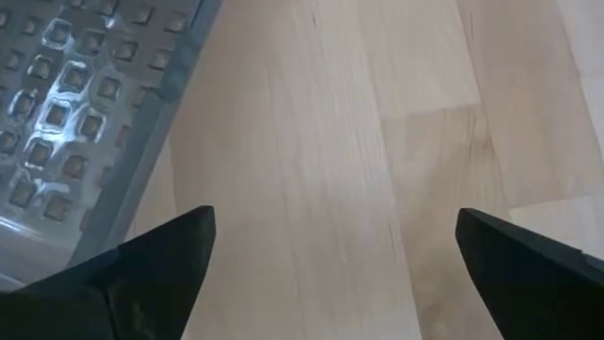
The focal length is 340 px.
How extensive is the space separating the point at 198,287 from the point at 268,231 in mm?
51

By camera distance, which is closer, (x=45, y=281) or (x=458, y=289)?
(x=45, y=281)

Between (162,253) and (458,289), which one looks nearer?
(162,253)

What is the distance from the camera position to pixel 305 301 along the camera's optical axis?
13.9 cm

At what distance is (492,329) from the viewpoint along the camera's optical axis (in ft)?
0.449

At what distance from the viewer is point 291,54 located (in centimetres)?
15.6

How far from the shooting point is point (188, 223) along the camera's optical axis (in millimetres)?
92

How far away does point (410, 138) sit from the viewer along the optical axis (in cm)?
15.0

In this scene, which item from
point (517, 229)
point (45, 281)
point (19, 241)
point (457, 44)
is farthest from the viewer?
point (457, 44)

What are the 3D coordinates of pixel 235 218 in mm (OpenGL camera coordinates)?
(-28, -20, -145)

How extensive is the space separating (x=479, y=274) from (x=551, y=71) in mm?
115

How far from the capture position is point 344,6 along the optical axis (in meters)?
0.160

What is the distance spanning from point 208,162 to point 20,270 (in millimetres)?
79

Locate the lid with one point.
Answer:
(76, 97)

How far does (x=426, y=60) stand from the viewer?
155 mm

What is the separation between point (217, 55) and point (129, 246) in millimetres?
106

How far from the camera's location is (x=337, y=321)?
0.138 meters

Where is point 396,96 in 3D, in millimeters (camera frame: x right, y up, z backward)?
(43, 33, -153)
